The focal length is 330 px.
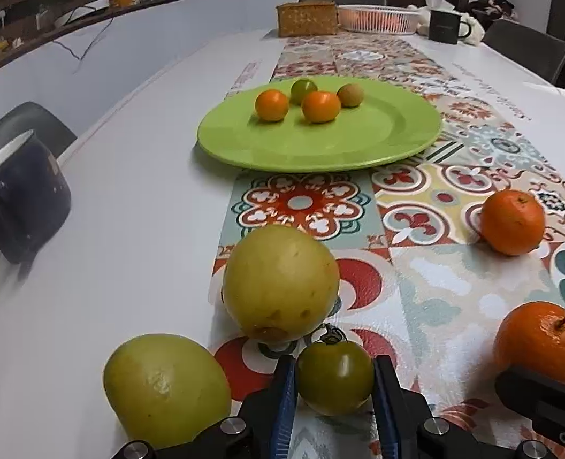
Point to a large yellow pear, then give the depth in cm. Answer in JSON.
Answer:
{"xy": [280, 283], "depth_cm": 11.7}

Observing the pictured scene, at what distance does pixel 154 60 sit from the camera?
4.803 feet

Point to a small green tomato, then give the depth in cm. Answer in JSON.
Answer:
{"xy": [335, 384], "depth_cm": 10.0}

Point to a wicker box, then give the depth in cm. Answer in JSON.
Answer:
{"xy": [307, 20], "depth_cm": 74.6}

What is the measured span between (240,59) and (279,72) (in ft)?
0.584

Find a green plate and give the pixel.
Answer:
(381, 143)

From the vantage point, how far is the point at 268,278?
117 millimetres

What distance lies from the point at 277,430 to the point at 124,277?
15.3 centimetres

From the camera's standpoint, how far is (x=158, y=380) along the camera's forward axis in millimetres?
89

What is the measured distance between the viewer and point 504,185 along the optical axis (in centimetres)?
21.3

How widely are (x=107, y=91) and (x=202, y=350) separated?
1.382 meters

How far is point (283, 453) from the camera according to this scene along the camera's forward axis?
74 mm

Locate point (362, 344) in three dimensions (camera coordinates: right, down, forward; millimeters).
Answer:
(35, 51, 136)

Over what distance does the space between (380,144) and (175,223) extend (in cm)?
16.5

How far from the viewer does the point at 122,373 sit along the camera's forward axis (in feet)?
0.293

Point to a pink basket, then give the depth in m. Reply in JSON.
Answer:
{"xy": [378, 18], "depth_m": 0.750}

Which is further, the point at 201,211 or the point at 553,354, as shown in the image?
the point at 201,211

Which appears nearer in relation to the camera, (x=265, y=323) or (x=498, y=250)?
(x=265, y=323)

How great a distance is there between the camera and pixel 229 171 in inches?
10.19

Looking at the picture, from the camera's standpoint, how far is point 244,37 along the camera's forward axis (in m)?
0.898

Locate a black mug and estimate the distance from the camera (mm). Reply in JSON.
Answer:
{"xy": [446, 26], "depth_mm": 681}

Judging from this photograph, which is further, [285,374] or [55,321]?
[55,321]

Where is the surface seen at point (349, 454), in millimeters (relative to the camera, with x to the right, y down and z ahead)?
(23, 84, 101)
